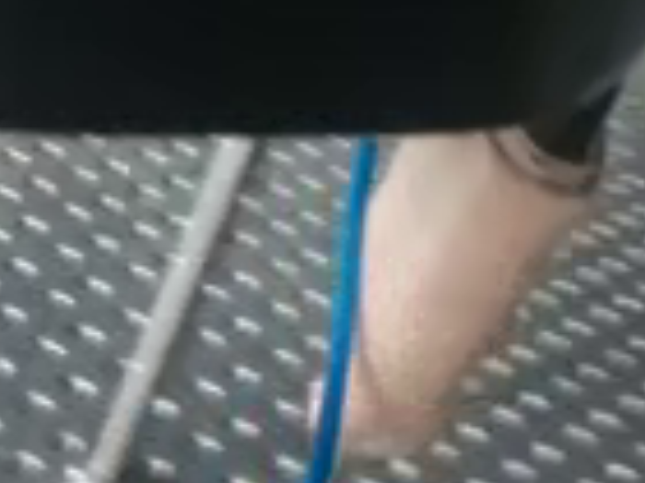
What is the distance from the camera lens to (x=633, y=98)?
1.872ft

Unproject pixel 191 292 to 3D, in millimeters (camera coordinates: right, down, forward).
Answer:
(-25, 10, 268)

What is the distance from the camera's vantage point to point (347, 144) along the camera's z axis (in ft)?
1.511

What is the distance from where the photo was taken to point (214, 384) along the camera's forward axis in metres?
0.341

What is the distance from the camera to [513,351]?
15.74 inches

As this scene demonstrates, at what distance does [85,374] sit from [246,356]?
0.046 metres

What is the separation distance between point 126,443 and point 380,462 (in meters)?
0.075

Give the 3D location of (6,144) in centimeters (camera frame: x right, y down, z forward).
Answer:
(-8.9, -2.8, 39.1)

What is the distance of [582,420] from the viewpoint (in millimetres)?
384

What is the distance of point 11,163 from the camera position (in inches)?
15.28

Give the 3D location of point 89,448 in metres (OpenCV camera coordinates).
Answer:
(-0.051, 0.046, 0.307)

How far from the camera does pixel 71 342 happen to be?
0.333m

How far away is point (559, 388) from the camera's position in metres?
0.395

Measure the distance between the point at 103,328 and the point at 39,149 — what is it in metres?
0.079

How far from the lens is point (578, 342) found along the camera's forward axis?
41.3 centimetres
